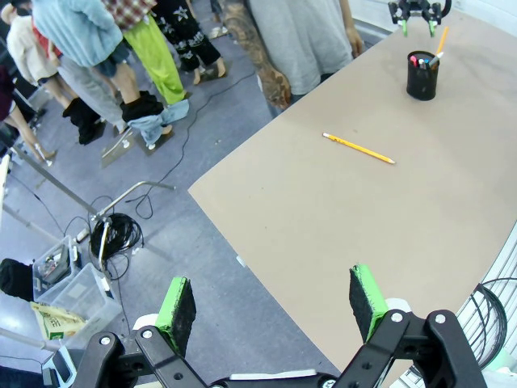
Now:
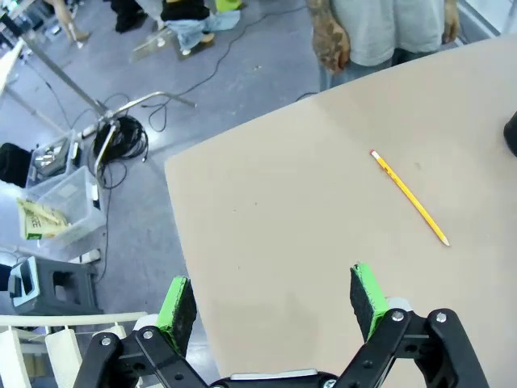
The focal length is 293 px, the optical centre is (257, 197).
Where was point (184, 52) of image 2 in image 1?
[150, 147]
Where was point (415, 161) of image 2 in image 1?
[352, 128]
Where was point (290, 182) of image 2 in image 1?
[280, 167]
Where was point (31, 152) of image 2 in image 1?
[30, 266]
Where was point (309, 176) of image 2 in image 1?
[290, 160]
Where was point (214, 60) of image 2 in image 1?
[178, 147]
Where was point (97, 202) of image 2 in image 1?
[109, 292]
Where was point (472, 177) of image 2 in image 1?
[392, 123]
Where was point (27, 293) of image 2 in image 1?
[65, 381]
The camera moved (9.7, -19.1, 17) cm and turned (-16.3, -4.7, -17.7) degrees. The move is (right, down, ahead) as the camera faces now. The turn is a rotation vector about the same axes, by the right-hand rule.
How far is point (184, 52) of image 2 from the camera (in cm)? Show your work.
In image 1: (150, 147)
Lens distortion: too large to triangulate
Estimated depth ~ 191.8 cm
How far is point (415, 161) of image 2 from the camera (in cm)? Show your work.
In image 1: (352, 128)
Lens distortion: too large to triangulate
Estimated depth ~ 38.9 cm
